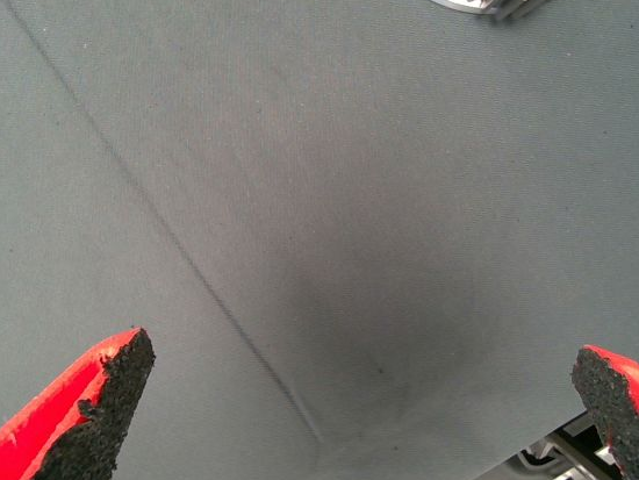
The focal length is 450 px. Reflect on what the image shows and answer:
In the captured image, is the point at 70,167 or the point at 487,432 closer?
the point at 70,167

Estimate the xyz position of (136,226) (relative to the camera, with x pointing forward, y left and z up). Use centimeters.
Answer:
(21.8, 8.8, 0.7)

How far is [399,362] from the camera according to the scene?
9.15 inches

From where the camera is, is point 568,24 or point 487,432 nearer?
point 568,24

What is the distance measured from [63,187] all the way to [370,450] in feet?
0.667

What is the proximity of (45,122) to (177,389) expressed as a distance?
0.471 ft

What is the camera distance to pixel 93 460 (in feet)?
0.237

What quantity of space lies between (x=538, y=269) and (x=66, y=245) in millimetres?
235

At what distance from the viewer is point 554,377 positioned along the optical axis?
238 millimetres

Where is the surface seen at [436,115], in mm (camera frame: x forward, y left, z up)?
(219, -57, 60)

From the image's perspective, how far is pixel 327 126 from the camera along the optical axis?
21.7cm

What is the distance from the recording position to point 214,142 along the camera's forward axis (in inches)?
8.47

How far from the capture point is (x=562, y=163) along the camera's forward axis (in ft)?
0.737

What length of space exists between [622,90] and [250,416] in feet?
0.818

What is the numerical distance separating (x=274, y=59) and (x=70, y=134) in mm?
102

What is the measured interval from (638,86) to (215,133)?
209 mm

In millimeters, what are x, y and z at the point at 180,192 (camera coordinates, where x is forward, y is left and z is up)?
(217, 67, 23)

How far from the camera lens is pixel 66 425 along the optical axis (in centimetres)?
6.8

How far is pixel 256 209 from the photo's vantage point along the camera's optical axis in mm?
220

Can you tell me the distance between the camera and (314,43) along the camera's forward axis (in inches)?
8.36
